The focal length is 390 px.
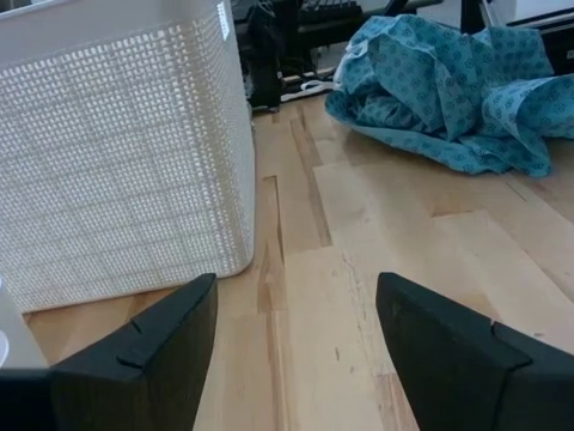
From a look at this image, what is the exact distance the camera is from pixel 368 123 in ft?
1.603

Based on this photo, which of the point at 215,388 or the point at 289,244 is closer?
the point at 215,388

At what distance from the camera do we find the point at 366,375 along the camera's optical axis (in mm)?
229

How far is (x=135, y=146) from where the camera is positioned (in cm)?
24.5

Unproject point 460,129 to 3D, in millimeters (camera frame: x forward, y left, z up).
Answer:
(409, -178, 88)

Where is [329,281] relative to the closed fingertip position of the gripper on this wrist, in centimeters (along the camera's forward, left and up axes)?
(19.2, -2.9, -3.1)

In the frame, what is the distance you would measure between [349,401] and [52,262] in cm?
24.0

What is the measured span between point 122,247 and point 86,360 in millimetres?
249

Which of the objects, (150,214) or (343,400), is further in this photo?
(150,214)

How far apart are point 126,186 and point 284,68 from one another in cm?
59.6

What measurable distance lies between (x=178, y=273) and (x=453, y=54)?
33.1 centimetres

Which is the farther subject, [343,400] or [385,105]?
[385,105]

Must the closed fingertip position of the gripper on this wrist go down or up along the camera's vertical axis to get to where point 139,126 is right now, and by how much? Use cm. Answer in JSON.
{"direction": "up", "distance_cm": 7.6}

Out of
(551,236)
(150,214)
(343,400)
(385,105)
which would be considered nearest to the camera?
(343,400)

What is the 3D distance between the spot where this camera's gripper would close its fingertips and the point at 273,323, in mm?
175

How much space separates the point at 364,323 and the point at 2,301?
23.2 centimetres

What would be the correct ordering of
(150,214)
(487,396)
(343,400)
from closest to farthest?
(487,396) < (343,400) < (150,214)

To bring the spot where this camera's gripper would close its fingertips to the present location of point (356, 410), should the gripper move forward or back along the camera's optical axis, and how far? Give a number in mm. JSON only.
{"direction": "forward", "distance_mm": 103}

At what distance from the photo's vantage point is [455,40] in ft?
1.271

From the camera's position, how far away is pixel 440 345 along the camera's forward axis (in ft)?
0.249

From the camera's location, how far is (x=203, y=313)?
8.7 cm

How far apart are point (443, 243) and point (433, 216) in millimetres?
40

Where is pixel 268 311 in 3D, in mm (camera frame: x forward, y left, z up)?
(286, 14, -71)

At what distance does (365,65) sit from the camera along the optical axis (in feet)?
1.663

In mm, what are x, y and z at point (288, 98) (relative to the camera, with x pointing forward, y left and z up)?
(709, -2, 212)

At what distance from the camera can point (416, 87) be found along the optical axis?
407 mm

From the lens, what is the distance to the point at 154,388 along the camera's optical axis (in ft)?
0.199
